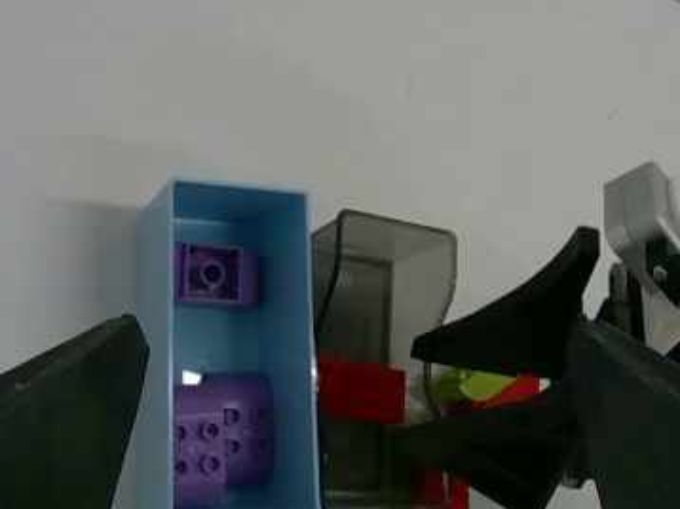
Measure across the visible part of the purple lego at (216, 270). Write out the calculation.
Real size ≈ 3.2 cm
Edge pixels: (214, 303), (218, 246)
Size in pixels = √((218 − 214)² + (303 − 246)²) = 57 px
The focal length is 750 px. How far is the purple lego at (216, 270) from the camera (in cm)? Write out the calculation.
Depth = focal length × real size ÷ size in pixels = 750 × 3.2 ÷ 57 = 42.1 cm
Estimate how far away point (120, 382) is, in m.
0.14
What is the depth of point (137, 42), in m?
0.44
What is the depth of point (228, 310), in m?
0.43
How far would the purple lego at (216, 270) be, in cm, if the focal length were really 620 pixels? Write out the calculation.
Depth = focal length × real size ÷ size in pixels = 620 × 3.2 ÷ 57 = 34.8 cm
